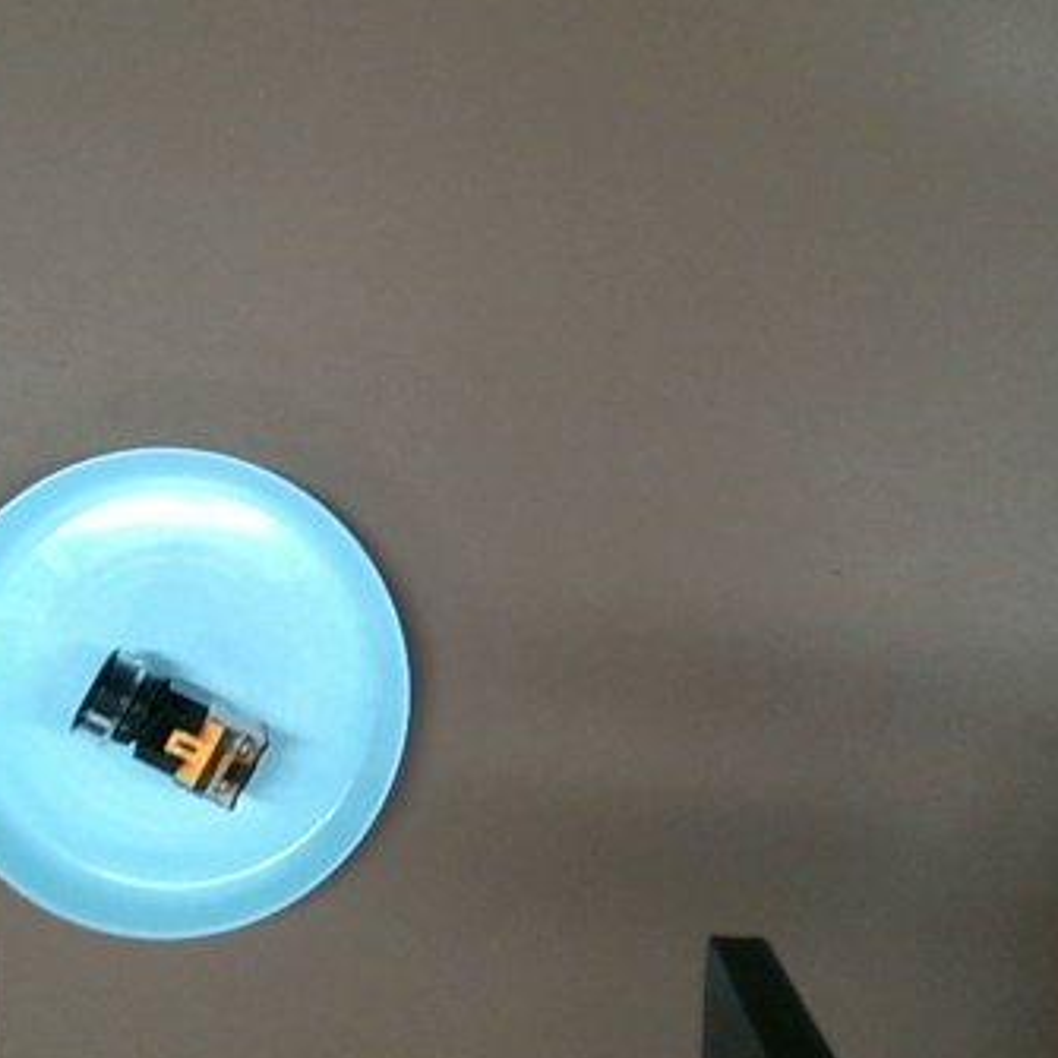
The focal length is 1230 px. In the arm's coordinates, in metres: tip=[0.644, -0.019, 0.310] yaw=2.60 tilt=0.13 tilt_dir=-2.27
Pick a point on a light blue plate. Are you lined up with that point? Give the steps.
Light blue plate: at (197, 560)
Going straight down, the gripper lands at: (380, 735)
Error right in the image ≈ -0.070 m
Error up in the image ≈ 0.069 m
Image right, in the arm's axes = (cos(yaw), sin(yaw)) = (cos(2.60), sin(2.60)) = (-0.857, 0.516)
Image up, in the arm's axes = (-sin(yaw), cos(yaw)) = (-0.516, -0.857)
Move = error right × image right + error up × image up = -0.070 × (-0.857, 0.516) + 0.069 × (-0.516, -0.857) = (0.024, -0.095) m
Goal = tip + move = (0.644, -0.019) + (0.024, -0.095) = (0.668, -0.114) m
Length of the move = √(0.024² + (-0.095)²) = 0.098 m
Lined up (within 0.02 m)? 0.098 ≥ 0.02, so no
